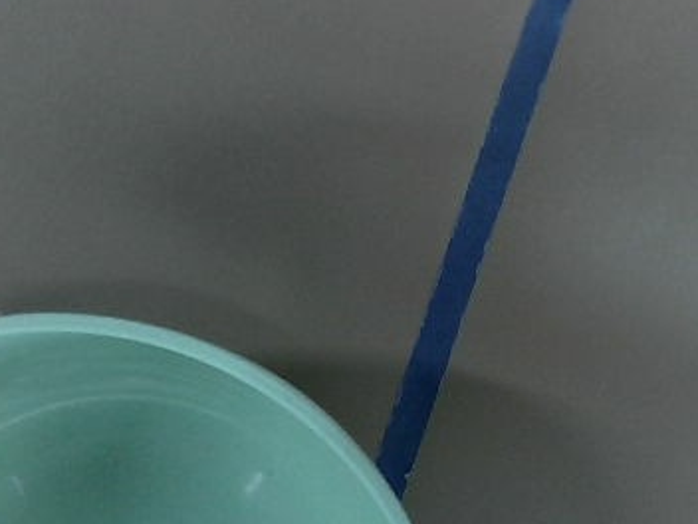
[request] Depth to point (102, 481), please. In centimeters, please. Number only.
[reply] 23.2
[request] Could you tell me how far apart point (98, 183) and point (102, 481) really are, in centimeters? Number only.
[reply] 7.5
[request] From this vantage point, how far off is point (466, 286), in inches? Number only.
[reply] 9.2
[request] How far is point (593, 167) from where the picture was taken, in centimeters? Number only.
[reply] 23.0
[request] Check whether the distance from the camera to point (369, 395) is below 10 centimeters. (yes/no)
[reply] No
